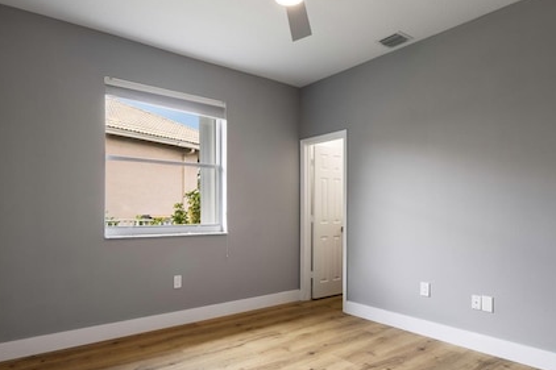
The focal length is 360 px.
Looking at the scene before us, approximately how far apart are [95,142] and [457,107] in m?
3.08

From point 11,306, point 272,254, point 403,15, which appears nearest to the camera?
point 11,306

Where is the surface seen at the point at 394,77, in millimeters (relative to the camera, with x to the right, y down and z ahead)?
(1105, -1028, 3708)

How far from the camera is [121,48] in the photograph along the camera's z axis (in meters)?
3.18

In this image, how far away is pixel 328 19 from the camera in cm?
306

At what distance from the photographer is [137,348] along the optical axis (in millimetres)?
2743

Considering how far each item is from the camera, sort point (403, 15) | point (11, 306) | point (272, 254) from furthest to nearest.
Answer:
point (272, 254)
point (403, 15)
point (11, 306)

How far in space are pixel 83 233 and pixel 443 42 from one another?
3.47 m

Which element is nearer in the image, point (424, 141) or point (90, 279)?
point (90, 279)

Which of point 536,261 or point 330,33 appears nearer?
point 536,261

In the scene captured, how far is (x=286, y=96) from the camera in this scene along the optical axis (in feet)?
14.7

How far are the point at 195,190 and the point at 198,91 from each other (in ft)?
3.28

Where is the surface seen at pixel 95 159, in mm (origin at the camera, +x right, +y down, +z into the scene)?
(-1555, -207, 2962)

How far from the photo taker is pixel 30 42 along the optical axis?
8.93 ft

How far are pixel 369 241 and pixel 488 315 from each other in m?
1.20

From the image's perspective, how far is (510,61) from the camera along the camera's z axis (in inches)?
117

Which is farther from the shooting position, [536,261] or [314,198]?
[314,198]

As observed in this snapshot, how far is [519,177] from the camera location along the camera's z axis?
2871 millimetres

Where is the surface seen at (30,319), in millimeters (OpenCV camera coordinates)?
(-1895, 1030, 2544)

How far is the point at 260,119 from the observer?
4192mm

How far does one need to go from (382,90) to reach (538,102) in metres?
1.32

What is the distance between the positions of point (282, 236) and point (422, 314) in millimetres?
1686

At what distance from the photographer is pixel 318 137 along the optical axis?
4409 mm
